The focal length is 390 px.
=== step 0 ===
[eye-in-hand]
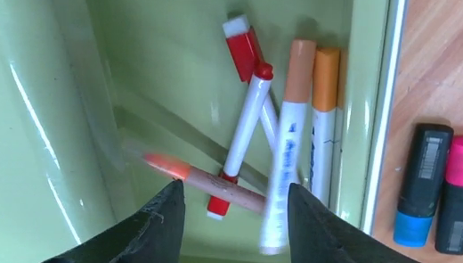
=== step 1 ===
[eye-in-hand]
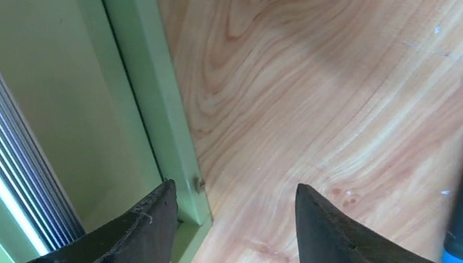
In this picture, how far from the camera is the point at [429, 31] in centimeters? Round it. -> 16 cm
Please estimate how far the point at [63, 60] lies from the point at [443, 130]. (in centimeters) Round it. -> 17 cm
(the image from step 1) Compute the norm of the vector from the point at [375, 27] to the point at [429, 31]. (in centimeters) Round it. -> 2 cm
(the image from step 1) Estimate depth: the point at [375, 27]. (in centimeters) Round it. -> 17 cm
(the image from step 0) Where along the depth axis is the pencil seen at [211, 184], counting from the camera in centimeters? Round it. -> 22 cm
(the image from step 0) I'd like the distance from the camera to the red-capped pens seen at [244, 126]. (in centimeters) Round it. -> 20 cm
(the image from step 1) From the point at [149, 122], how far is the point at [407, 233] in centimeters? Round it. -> 17 cm
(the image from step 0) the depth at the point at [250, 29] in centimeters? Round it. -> 19 cm
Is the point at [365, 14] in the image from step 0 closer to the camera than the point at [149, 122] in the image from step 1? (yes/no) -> yes
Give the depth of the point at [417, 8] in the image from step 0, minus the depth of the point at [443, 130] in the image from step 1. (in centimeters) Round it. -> 6 cm
